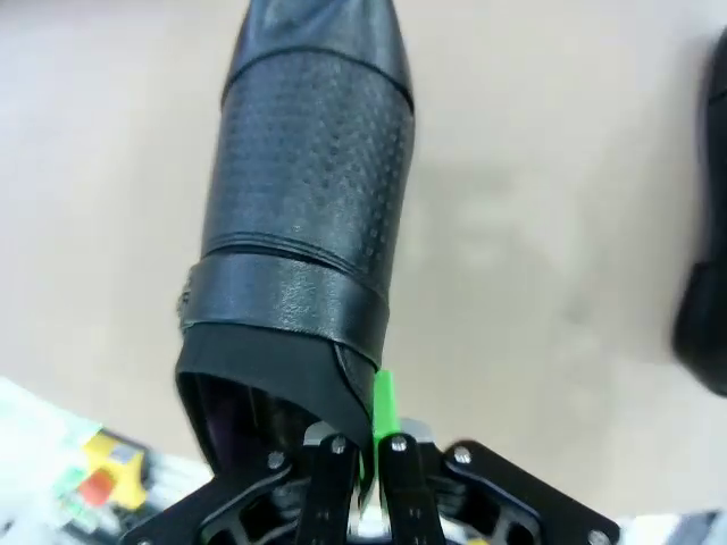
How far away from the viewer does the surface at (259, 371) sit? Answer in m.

0.101 m.

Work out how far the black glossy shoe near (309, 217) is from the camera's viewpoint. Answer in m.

0.111 m.

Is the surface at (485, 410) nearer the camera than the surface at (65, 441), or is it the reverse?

The surface at (485, 410).

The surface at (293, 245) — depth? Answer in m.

0.109 m.

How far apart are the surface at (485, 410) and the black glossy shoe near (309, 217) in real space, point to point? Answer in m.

0.202 m.

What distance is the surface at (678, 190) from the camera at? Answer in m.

0.219 m.

